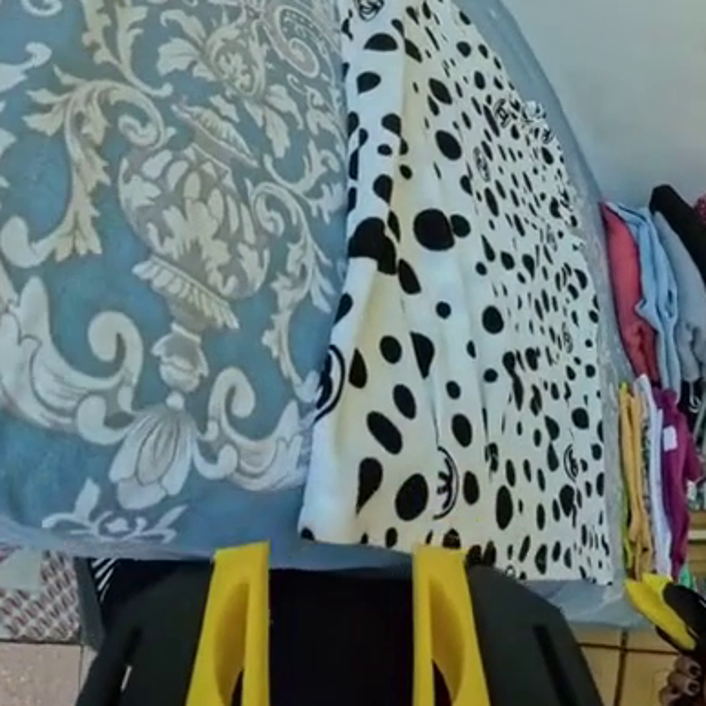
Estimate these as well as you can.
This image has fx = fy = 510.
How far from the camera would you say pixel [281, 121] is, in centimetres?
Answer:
31.0 centimetres, roughly.
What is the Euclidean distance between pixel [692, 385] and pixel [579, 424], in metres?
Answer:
0.979 metres
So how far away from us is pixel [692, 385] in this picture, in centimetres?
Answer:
Approximately 133.8 centimetres.
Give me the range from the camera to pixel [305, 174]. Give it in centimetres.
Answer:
Approximately 31.3 centimetres.
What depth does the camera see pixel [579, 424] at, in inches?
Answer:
It's roughly 25.2 inches from the lens.
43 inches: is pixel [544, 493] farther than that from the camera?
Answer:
no
